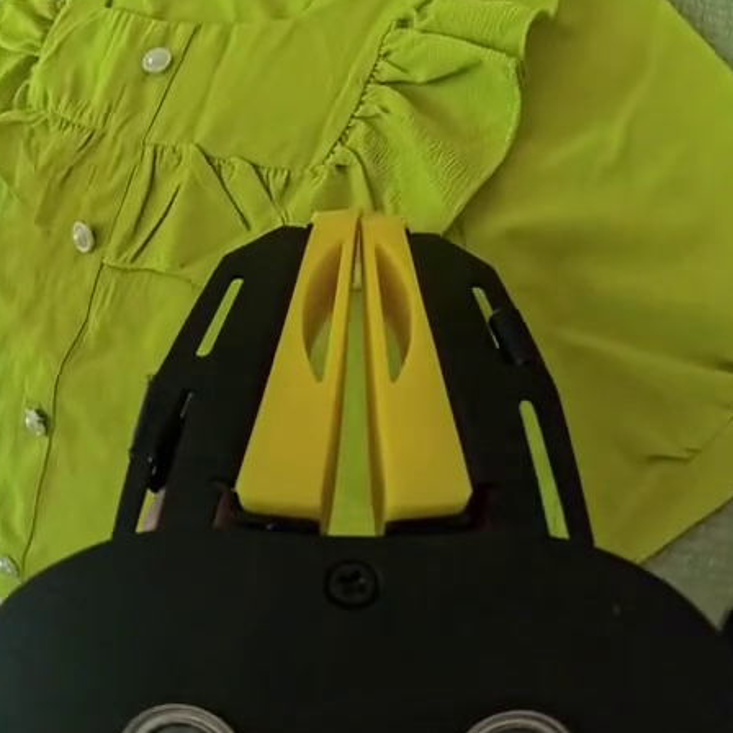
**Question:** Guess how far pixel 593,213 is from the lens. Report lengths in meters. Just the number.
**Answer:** 0.162

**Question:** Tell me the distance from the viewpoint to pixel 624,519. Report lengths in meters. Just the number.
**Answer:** 0.166

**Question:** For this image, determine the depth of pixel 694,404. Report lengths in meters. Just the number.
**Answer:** 0.156

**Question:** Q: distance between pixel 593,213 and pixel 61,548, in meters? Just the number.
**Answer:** 0.340

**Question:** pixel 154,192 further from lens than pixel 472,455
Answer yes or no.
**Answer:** Yes

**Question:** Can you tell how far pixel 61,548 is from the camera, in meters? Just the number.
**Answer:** 0.246

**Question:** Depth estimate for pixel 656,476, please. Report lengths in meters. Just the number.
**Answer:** 0.162

